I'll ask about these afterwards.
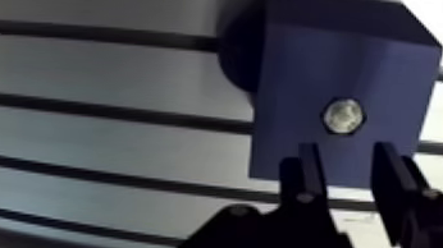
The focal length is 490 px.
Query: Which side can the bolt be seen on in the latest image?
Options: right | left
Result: right
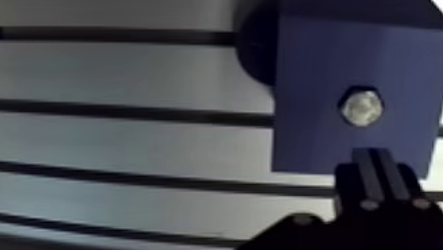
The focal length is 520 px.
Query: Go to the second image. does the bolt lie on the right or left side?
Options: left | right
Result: right
